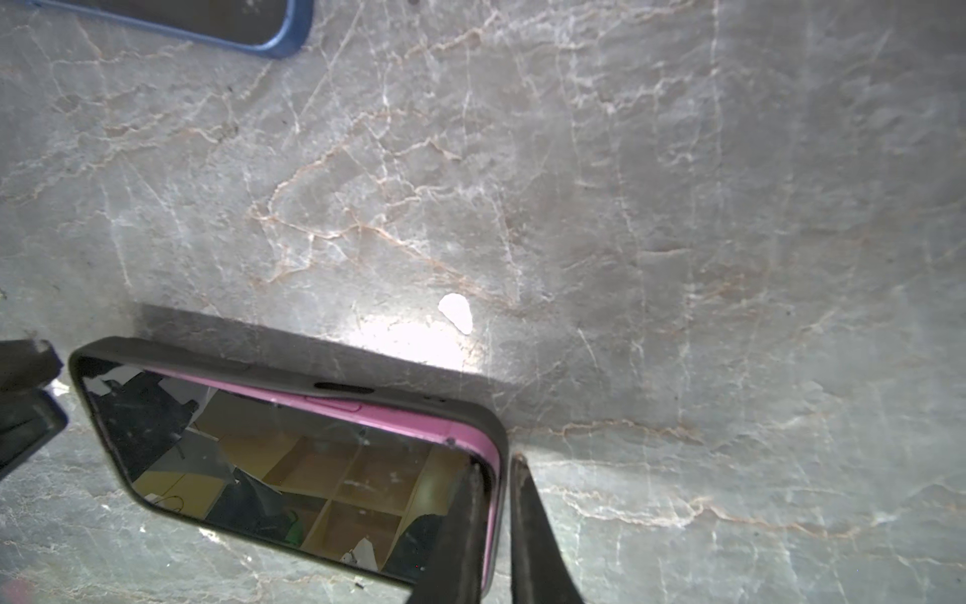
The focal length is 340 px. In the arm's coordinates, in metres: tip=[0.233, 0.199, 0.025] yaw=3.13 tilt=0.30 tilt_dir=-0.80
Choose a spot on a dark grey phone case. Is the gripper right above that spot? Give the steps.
Dark grey phone case: at (290, 384)
Spot straight below the gripper: (496, 467)
Error right in the picture ≈ -0.066 m
Error up in the picture ≈ 0.017 m
Picture right, in the arm's axes = (cos(yaw), sin(yaw)) = (cos(3.13), sin(3.13)) = (-1.000, 0.012)
Picture up, in the arm's axes = (-sin(yaw), cos(yaw)) = (-0.012, -1.000)
Move = error right * picture right + error up * picture up = -0.066 * (-1.000, 0.012) + 0.017 * (-0.012, -1.000) = (0.066, -0.018) m
Goal = tip + move = (0.233, 0.199) + (0.066, -0.018) = (0.299, 0.181) m
Length of the move = sqrt(0.066^2 + (-0.018)^2) = 0.068 m
Lined up (within 0.02 m)? 0.068 >= 0.02, so no
